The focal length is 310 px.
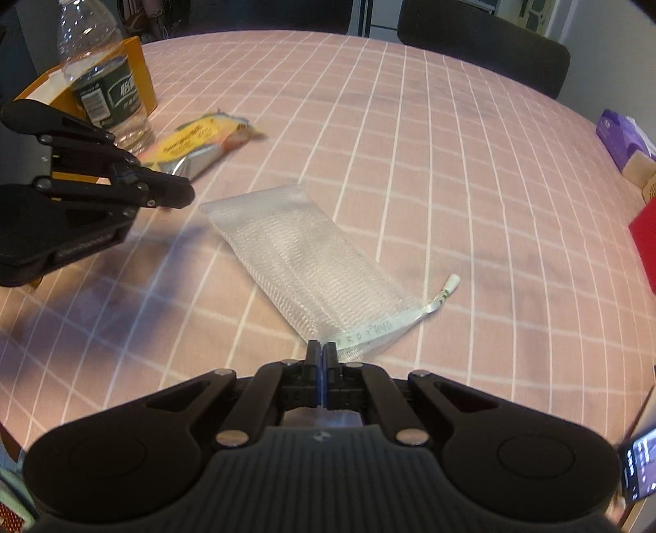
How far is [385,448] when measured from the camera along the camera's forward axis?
2.09 inches

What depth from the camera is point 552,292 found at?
22.2 centimetres

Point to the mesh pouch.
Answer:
(299, 263)

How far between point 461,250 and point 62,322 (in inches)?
13.52

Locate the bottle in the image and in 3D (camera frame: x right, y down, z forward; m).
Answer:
(107, 90), at (-0.192, -0.164, 0.182)

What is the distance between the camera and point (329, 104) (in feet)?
1.09

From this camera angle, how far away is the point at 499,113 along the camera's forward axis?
0.37 m

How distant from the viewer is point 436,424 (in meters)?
0.07

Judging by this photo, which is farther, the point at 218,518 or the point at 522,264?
the point at 522,264

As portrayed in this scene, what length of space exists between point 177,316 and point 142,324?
2.9 cm

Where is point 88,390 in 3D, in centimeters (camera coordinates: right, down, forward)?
(-17.3, 8.3, 16.4)

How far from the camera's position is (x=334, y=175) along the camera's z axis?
269 mm

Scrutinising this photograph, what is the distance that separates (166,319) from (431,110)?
1.256 ft

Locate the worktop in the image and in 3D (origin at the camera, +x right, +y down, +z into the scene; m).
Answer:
(410,135), at (0.095, -0.157, 0.310)

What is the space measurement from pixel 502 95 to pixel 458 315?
0.46 meters

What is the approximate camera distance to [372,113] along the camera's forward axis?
12.91 inches

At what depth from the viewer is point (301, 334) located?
0.18 m

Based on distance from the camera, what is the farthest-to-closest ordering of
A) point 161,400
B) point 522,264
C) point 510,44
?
point 510,44
point 522,264
point 161,400

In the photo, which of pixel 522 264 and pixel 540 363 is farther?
pixel 522 264

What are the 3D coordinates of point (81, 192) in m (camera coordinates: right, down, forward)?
(-0.112, -0.039, 0.105)
